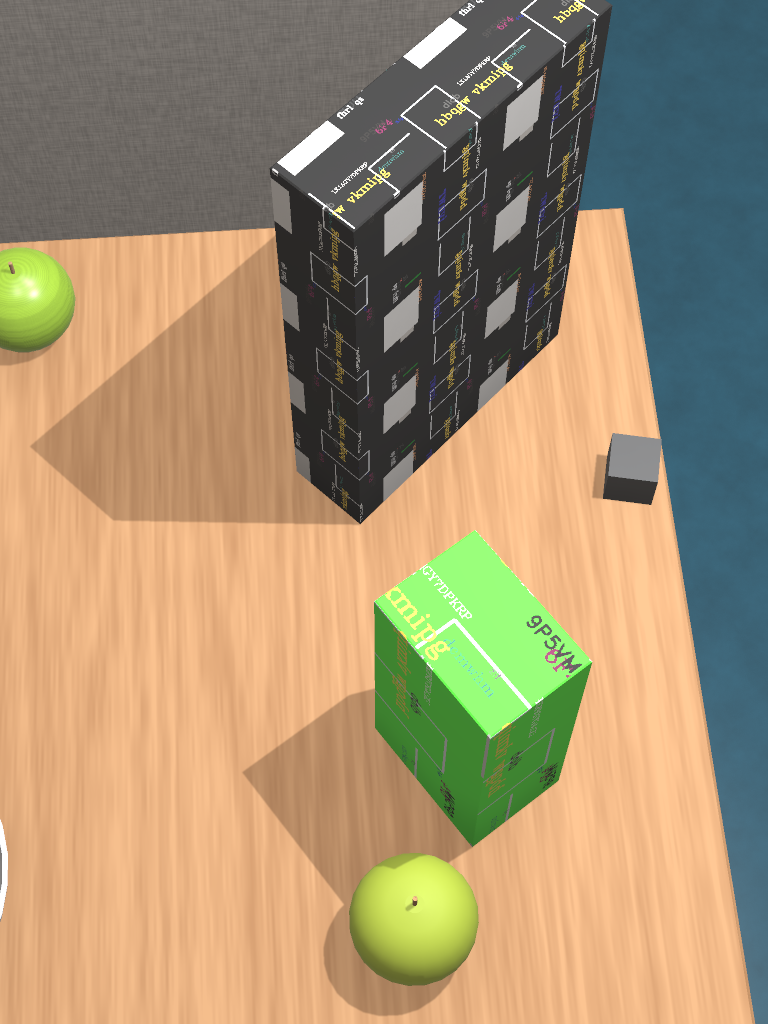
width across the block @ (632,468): 1.2 inches.
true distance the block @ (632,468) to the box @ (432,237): 9.6 inches.
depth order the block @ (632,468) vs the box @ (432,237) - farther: The block.
